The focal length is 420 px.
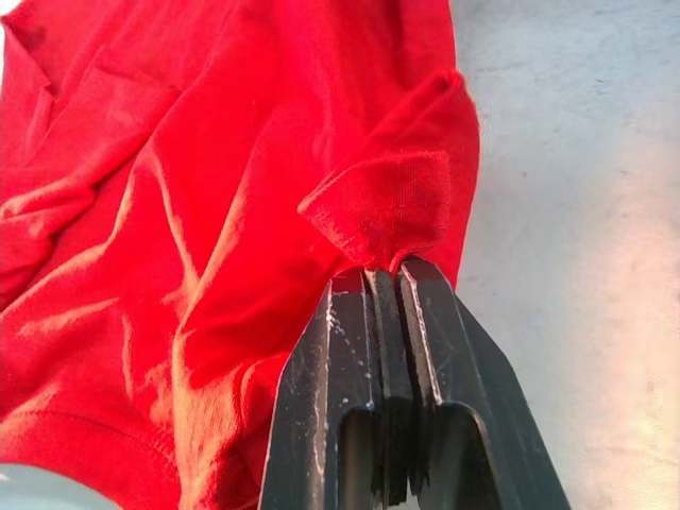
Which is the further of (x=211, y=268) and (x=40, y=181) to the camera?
(x=40, y=181)

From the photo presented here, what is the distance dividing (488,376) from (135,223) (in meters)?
0.151

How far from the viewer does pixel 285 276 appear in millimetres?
114

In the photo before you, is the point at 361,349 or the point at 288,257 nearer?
the point at 361,349

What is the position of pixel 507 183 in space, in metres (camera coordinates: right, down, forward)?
(0.062, -0.026, 0.154)

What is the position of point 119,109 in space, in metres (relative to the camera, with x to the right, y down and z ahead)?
(-0.108, -0.070, 0.201)

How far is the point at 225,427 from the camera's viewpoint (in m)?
0.079

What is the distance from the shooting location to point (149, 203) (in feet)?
0.549

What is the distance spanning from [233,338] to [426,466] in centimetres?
5.9

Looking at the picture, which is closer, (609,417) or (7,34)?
(609,417)

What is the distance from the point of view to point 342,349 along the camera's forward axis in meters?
0.063

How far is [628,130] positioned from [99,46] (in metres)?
0.259

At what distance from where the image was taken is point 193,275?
0.143 meters

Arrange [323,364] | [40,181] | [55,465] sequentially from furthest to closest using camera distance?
1. [40,181]
2. [55,465]
3. [323,364]

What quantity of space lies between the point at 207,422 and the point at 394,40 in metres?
0.144

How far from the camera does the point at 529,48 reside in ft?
0.582

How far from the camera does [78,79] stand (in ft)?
0.729

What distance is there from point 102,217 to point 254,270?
0.114m

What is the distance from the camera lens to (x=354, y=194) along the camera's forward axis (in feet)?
0.297

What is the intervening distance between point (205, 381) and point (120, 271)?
0.092m

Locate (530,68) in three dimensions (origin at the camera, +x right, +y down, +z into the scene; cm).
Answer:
(8.0, -7.8, 17.4)

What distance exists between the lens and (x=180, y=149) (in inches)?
6.55

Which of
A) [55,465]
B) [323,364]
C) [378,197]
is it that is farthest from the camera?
[55,465]
